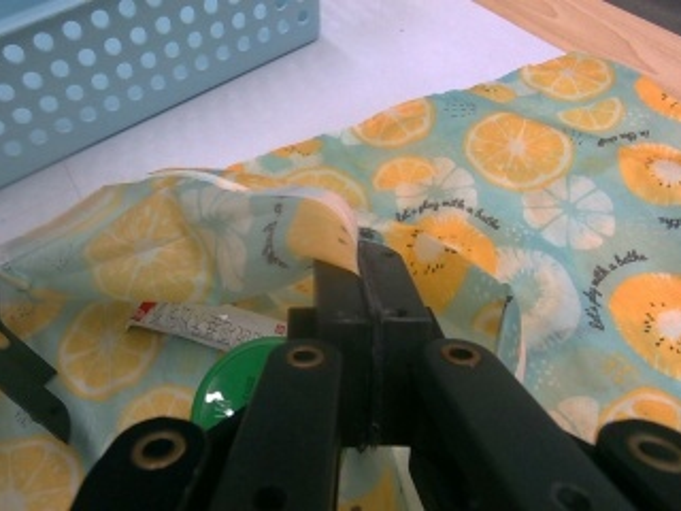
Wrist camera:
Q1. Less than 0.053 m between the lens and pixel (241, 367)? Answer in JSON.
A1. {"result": false}

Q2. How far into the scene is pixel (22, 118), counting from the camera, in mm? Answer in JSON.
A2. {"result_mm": 235}

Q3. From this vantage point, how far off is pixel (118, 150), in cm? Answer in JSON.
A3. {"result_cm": 27.1}

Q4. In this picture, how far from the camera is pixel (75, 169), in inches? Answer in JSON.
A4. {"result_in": 10.4}

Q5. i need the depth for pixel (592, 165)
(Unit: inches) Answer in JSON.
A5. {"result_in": 9.4}

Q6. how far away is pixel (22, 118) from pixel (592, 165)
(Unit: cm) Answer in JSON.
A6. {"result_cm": 29.7}

